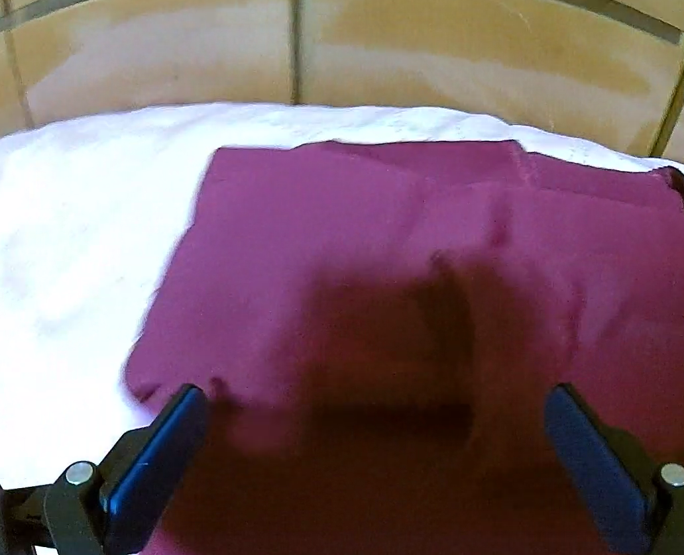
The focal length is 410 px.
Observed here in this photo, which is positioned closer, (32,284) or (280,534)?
(280,534)

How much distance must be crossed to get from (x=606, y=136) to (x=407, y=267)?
1.211ft

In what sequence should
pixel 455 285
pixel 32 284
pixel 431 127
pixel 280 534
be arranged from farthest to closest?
1. pixel 431 127
2. pixel 32 284
3. pixel 455 285
4. pixel 280 534

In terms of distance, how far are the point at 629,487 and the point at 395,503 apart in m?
0.082

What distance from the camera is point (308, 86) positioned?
387 mm

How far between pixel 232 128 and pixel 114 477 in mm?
295

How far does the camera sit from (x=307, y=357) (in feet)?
0.478

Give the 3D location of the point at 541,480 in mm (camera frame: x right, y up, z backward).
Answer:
(70, -73, -120)

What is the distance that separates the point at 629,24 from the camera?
27.7 cm

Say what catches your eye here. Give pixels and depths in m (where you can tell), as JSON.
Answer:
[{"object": "dark red garment", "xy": [441, 255], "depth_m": 0.177}, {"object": "pale pink bedspread", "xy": [10, 263]}]

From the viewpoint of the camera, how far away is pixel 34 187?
0.846ft

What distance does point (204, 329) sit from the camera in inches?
5.89

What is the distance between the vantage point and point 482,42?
1.096 ft

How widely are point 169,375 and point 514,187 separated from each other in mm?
198

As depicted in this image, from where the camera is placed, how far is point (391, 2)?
313 millimetres

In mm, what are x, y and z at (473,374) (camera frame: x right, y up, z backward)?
(48, -36, -142)

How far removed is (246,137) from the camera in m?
0.300

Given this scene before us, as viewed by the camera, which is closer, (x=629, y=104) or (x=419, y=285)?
(x=419, y=285)
